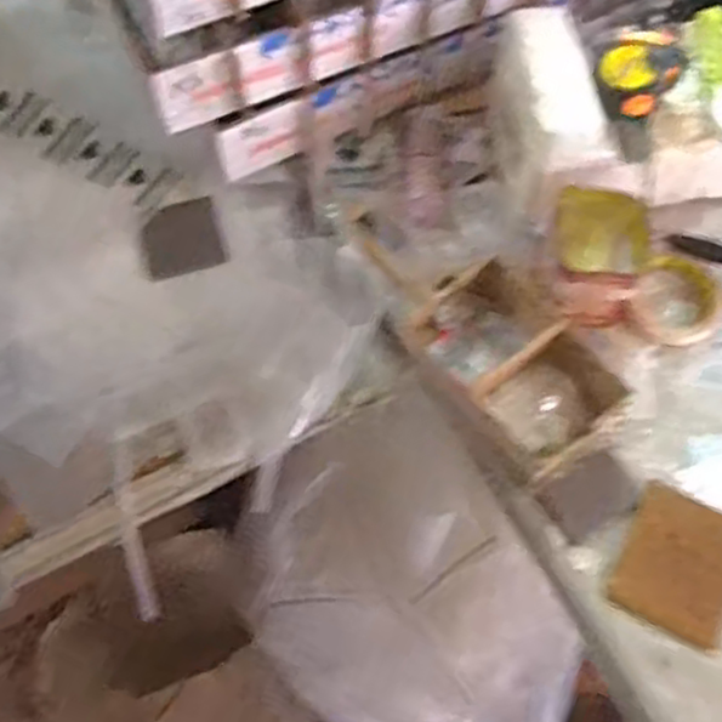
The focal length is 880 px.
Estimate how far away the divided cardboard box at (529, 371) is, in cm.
76.8
